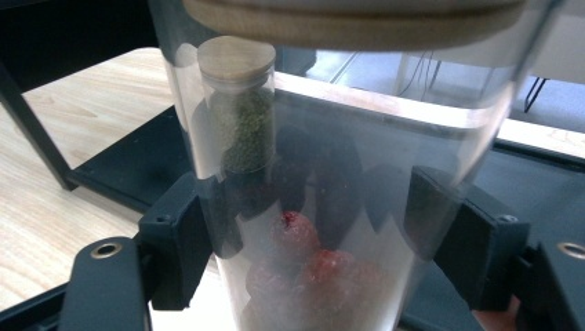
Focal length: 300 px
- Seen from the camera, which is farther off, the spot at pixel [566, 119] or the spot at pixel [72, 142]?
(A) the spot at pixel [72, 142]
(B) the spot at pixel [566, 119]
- B
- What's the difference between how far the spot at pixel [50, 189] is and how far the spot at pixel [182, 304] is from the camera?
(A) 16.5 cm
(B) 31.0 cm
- A
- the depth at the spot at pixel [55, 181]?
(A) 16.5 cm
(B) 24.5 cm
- B
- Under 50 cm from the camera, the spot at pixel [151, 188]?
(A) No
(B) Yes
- B
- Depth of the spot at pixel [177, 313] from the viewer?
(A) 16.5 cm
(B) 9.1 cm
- A
